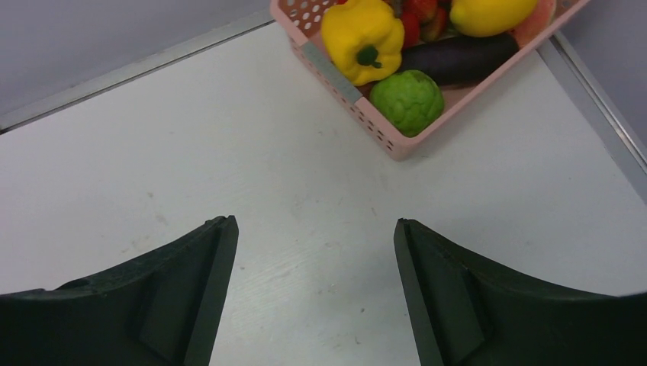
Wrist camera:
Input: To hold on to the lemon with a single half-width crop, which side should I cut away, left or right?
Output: left
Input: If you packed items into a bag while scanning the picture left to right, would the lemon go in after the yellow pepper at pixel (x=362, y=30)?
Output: yes
